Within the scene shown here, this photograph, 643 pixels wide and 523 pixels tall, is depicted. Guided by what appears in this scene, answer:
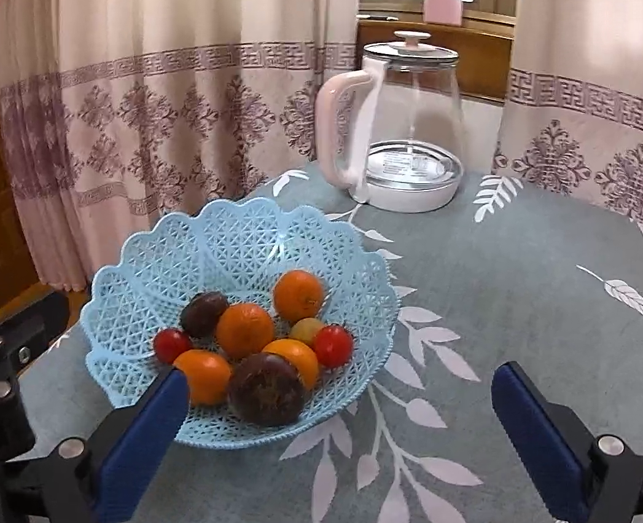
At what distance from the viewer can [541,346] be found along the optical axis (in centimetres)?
26.3

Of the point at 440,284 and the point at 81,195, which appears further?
the point at 81,195

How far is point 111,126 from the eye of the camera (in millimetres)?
997

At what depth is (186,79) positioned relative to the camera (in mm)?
729

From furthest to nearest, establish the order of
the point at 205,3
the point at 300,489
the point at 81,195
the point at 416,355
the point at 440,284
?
the point at 81,195
the point at 205,3
the point at 440,284
the point at 416,355
the point at 300,489

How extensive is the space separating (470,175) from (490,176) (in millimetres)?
30

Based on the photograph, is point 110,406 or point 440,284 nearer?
point 110,406

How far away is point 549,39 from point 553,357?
0.43 metres

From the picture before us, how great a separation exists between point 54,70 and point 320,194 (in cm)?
119.1

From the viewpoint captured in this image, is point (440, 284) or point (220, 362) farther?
point (440, 284)

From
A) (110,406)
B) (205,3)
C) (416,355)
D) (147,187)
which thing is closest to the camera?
(110,406)

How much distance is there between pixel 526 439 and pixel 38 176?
153.0 cm

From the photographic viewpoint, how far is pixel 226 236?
0.32 meters

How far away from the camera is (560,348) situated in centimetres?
25.9

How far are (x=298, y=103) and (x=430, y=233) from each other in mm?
366

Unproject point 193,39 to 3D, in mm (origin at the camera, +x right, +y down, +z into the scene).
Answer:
(-278, -469, 670)

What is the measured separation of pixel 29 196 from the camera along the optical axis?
112.3 centimetres

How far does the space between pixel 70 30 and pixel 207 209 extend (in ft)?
3.35

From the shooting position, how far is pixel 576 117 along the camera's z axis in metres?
0.45

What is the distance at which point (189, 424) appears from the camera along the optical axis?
200 mm

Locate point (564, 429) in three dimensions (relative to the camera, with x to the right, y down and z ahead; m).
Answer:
(0.058, 0.041, 0.070)

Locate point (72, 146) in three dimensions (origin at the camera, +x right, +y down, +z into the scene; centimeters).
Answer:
(-78.9, -35.6, 96.3)

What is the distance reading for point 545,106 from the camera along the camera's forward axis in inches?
17.67
